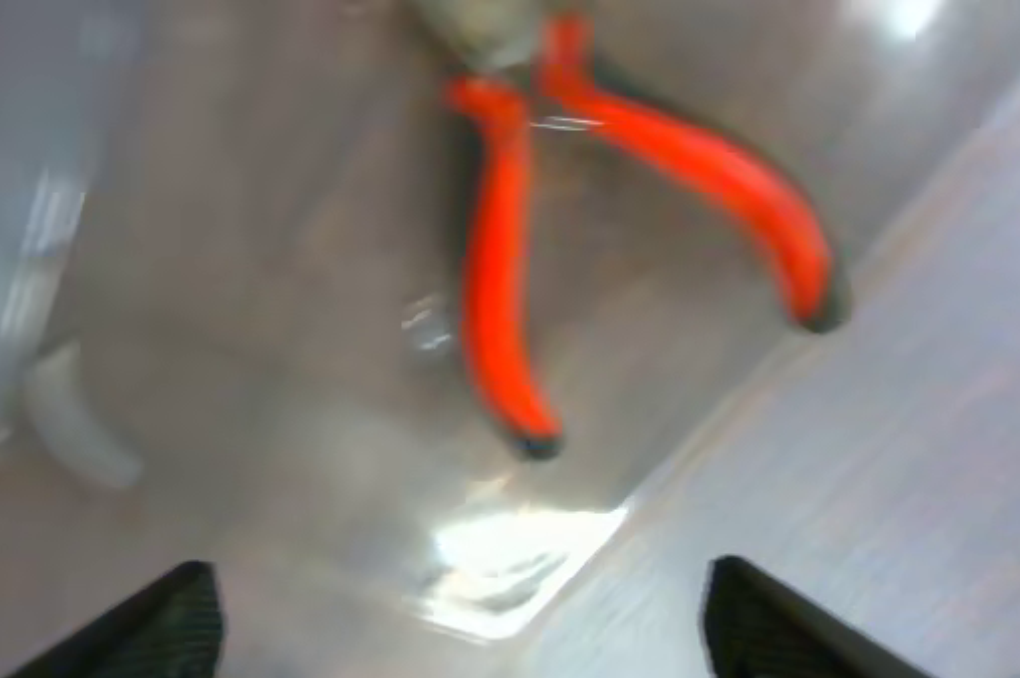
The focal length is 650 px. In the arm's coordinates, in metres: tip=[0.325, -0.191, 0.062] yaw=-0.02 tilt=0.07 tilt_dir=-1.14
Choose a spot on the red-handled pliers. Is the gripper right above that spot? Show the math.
Red-handled pliers: pixel (713, 167)
Spot straight below the gripper: (456, 354)
Offset right in the picture ~ 0.054 m
Offset up in the picture ~ 0.045 m
Picture right, in the arm's axes = (cos(yaw), sin(yaw)) = (cos(-0.02), sin(-0.02)) = (1.000, -0.020)
Picture up, in the arm's axes = (-sin(yaw), cos(yaw)) = (0.020, 1.000)
Move = offset right * picture right + offset up * picture up = 0.054 * (1.000, -0.020) + 0.045 * (0.020, 1.000) = (0.055, 0.044) m
New position = tip + move = (0.325, -0.191) + (0.055, 0.044) = (0.380, -0.147) m
Length of the move = sqrt(0.055**2 + 0.044**2) = 0.070 m
Lined up (within 0.02 m)? 0.070 >= 0.02, so no
